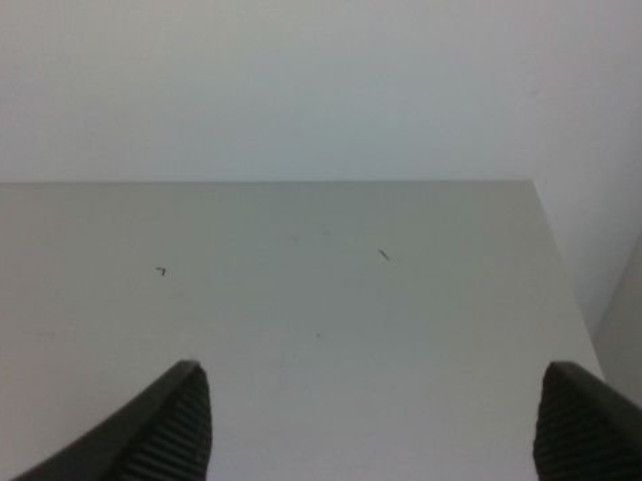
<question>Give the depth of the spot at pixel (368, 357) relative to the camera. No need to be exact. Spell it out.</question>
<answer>forty-nine centimetres</answer>
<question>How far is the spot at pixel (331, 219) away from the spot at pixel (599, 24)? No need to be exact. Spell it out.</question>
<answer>thirty-one centimetres</answer>
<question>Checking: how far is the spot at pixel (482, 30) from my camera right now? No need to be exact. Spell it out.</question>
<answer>fifty-five centimetres</answer>
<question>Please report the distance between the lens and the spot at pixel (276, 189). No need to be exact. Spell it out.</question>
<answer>sixty-six centimetres</answer>
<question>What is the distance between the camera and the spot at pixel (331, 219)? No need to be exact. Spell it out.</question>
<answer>sixty-two centimetres</answer>
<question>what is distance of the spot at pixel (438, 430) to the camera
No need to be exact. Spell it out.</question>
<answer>forty-four centimetres</answer>
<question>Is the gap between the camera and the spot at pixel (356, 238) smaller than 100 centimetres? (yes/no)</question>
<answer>yes</answer>
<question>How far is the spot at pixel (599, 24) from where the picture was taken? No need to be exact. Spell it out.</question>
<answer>fifty-four centimetres</answer>
